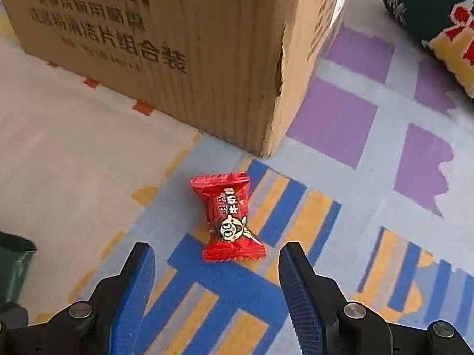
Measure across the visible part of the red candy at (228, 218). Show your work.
Physical size ≈ 4.1 cm
Endpoints: (221, 174), (235, 258)
Size in pixels = √((235 − 221)² + (258 − 174)²) = 85 px
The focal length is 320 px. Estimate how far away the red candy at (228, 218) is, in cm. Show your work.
Depth = focal length × physical size / size in pixels = 320 × 4.1 / 85 = 15.4 cm
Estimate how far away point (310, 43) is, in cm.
13.0
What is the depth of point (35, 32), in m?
0.192
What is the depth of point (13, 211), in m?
0.156
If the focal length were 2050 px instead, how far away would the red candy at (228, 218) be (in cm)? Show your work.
Depth = focal length × physical size / size in pixels = 2050 × 4.1 / 85 = 98.9 cm
